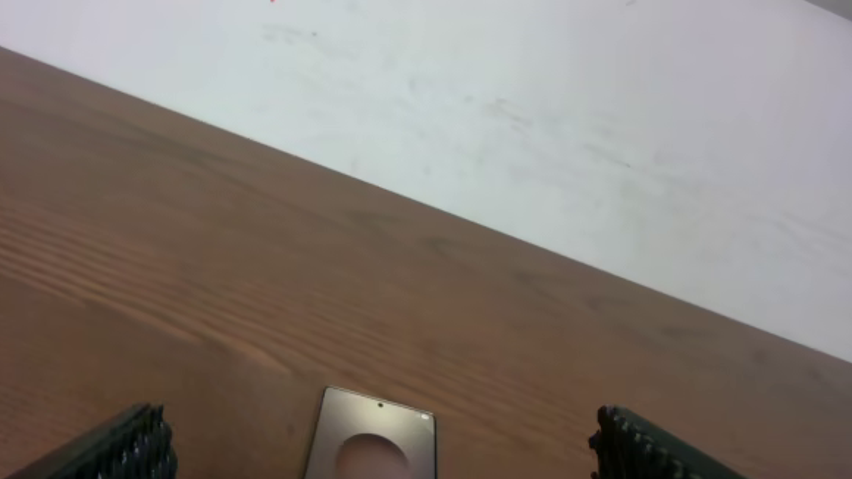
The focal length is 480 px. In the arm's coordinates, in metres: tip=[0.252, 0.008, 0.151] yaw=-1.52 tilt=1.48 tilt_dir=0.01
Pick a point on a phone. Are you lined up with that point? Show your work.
Phone: at (369, 478)
Going straight down, the gripper lands: below the picture
Gap right in the picture ≈ 0.045 m
Gap up in the picture ≈ 0.104 m
Picture right, in the arm's axes = (cos(yaw), sin(yaw)) = (cos(-1.52), sin(-1.52)) = (0.051, -0.999)
Picture up, in the arm's axes = (-sin(yaw), cos(yaw)) = (0.999, 0.051)
Move = gap right · picture right + gap up · picture up = 0.045 · (0.051, -0.999) + 0.104 · (0.999, 0.051) = (0.106, -0.040) m
New position = tip + move = (0.252, 0.008) + (0.106, -0.040) = (0.358, -0.032) m
Distance to move = √(0.106² + (-0.040)²) = 0.113 m
Lined up (within 0.02 m)? 0.113 ≥ 0.02, so no
